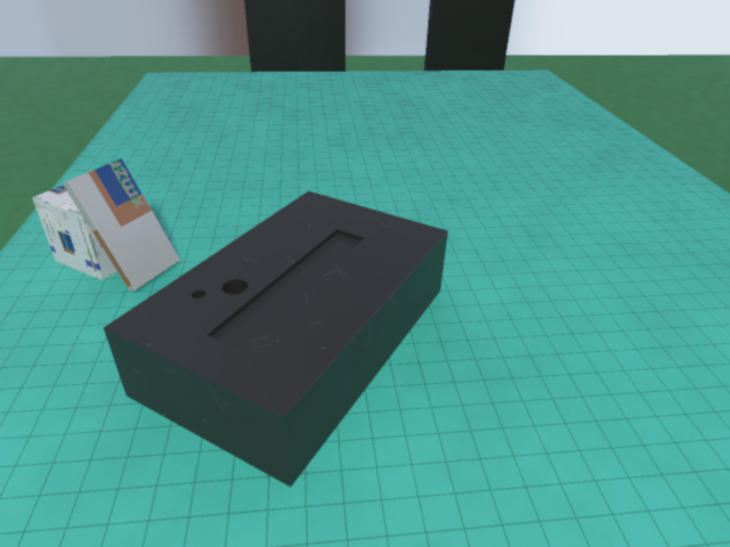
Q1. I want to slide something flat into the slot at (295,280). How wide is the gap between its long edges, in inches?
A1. Roughly 0.9in.

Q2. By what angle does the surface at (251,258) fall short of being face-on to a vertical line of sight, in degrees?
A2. Roughly 0 degrees.

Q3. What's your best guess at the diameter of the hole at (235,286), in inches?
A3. Roughly 0.6in.

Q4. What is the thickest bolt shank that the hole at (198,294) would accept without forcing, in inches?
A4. Roughly 0.3in.

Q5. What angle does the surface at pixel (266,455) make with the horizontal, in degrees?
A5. Roughly 90 degrees.

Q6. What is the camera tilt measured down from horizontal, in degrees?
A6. Roughly 35 degrees.

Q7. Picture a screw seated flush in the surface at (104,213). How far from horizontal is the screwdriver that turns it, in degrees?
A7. Roughly 27 degrees.

